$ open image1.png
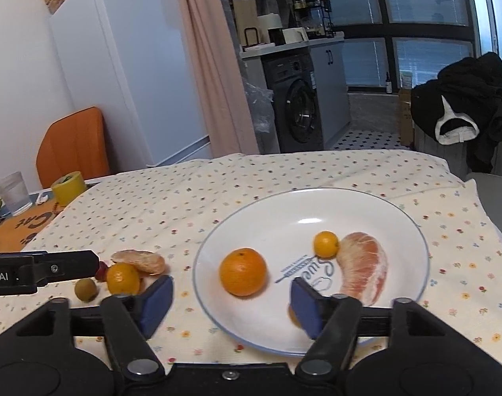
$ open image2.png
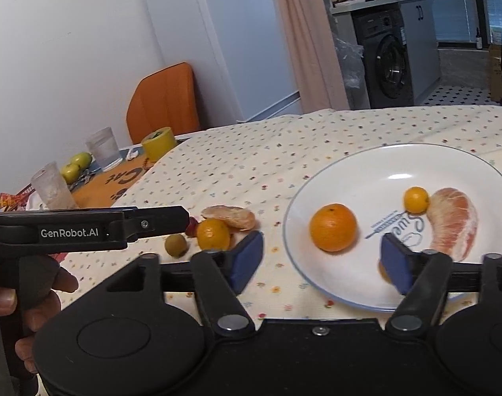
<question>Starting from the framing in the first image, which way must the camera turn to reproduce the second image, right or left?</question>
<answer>left</answer>
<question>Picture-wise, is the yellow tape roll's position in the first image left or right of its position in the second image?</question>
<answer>left</answer>
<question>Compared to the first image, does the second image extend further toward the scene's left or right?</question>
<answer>left</answer>
